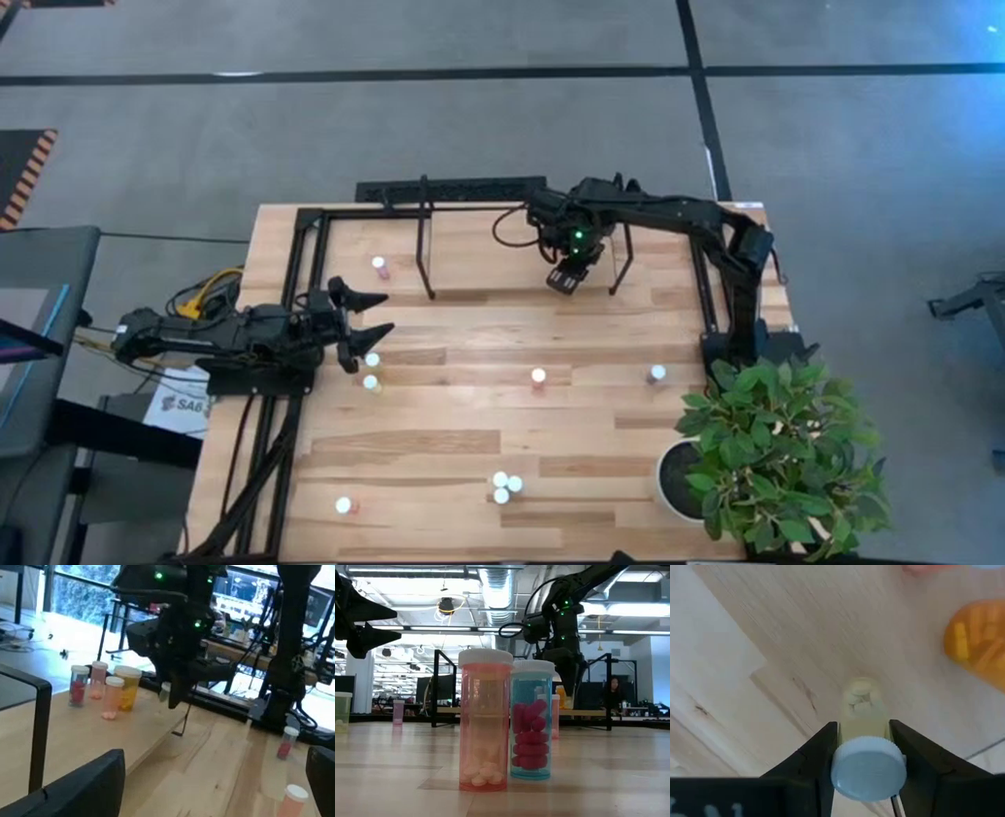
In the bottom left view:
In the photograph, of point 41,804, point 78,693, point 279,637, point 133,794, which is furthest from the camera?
point 279,637

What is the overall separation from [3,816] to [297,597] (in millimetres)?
632

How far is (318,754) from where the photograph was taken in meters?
0.096

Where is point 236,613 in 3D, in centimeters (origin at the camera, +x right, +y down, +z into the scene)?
(74.6, -83.4, 339.4)

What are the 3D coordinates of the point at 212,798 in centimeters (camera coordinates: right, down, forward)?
(6.1, 14.6, 42.0)

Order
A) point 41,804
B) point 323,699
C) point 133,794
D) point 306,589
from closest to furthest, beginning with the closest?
point 41,804 → point 133,794 → point 306,589 → point 323,699

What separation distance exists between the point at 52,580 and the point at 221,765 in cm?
416.7

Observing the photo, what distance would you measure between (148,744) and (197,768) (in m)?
0.102

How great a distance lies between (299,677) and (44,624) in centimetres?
393.0

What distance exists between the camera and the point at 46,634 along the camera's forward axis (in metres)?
3.939

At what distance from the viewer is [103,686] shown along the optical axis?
55.5cm

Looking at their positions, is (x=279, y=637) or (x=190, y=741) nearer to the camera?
(x=190, y=741)

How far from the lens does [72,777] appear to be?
0.082 meters

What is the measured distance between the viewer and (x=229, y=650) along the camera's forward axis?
2.056 meters

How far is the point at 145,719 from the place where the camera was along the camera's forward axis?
0.518 m

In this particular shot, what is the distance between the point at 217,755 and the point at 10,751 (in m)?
0.330

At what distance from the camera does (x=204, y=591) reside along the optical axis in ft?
1.376

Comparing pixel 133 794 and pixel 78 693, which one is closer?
pixel 133 794

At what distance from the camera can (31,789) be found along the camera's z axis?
0.672 feet

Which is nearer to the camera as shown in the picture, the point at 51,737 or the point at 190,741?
the point at 51,737

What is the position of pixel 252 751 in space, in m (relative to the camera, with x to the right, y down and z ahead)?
(0.166, 0.117, 0.596)

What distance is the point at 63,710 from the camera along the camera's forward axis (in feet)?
1.583

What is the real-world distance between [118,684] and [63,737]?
0.121 metres
